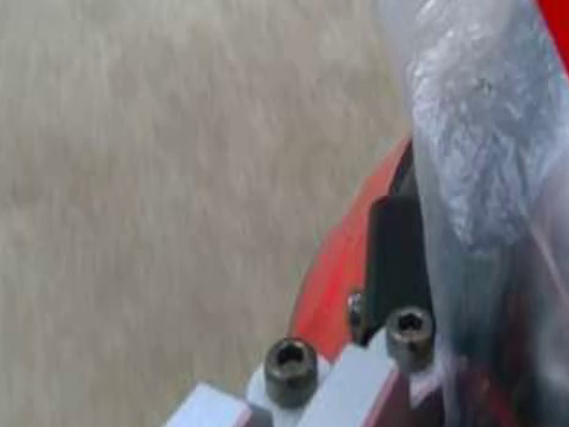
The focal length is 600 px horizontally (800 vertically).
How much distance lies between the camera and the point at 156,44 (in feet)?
1.774

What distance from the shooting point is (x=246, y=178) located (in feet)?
1.648

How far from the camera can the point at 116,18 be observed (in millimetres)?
547

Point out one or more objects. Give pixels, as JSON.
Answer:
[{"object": "crinkled clear plastic bag", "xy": [481, 113]}]

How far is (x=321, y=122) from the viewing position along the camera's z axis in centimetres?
53.8

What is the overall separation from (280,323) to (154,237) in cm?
10.4

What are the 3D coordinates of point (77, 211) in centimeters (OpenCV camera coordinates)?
(-14.6, -0.2, 46.6)

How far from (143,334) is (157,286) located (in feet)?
0.093

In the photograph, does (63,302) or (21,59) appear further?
(21,59)

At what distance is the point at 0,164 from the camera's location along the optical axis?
1.547ft

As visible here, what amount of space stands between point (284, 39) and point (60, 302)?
0.862ft

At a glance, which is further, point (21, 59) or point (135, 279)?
point (21, 59)

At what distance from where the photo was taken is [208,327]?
447mm

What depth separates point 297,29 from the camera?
0.579 metres

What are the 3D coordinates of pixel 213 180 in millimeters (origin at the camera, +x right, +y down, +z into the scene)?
(-54, -20, 495)

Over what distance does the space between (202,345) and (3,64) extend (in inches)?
9.27

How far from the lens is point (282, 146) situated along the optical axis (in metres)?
0.521

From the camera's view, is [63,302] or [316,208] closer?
[63,302]
